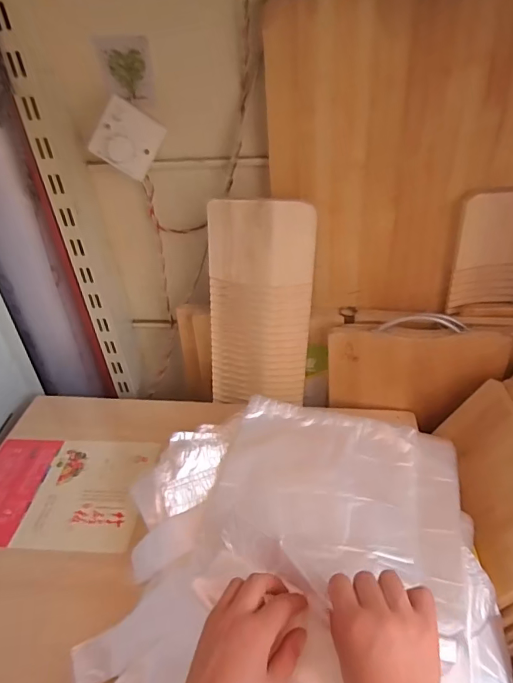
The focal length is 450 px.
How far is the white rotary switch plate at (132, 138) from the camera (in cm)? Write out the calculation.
Edges: (98, 121), (156, 156)
Physical span ~ 9.4 cm
Span in the image = sqrt((156 - 98)**2 + (156 - 121)**2) = 68 px
Distance = focal length * physical span / span in the image = 450 * 9.4 / 68 = 62.2 cm
